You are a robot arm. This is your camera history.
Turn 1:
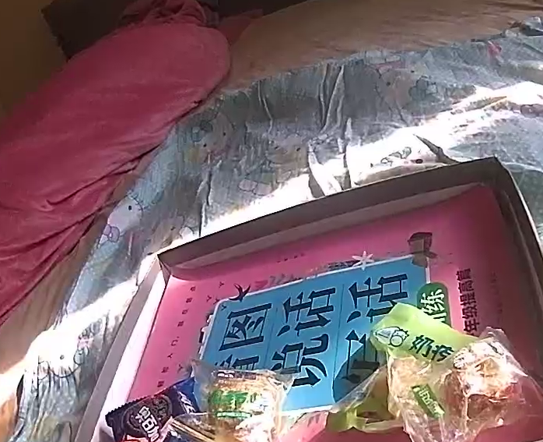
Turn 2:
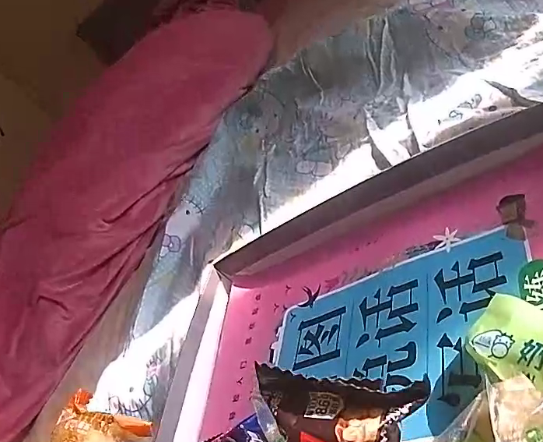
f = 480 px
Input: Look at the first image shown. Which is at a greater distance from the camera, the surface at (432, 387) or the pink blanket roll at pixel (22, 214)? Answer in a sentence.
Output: The farther one is the pink blanket roll at pixel (22, 214).
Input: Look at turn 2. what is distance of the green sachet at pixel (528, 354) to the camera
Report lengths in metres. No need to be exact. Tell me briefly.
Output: Roughly 0.16 m from the viewpoint.
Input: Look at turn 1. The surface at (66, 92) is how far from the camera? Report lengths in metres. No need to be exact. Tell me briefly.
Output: Depth: 0.85 m.
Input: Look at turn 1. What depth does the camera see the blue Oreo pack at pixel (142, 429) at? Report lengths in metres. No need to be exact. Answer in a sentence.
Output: The depth is 0.27 m.
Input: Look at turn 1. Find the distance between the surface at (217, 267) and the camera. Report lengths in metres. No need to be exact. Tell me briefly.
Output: 0.42 m, roughly.
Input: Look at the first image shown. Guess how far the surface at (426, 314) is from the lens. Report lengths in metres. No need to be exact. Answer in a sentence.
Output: I'd estimate 0.26 m.
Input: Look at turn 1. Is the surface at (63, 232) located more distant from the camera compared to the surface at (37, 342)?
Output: Yep.
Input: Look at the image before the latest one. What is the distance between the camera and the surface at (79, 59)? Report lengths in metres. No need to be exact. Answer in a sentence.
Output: Its depth is about 0.93 m.
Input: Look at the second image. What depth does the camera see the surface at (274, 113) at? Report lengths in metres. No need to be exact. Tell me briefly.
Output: 0.65 m.
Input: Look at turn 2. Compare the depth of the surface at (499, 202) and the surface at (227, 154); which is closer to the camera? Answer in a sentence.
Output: The surface at (499, 202) is nearer.
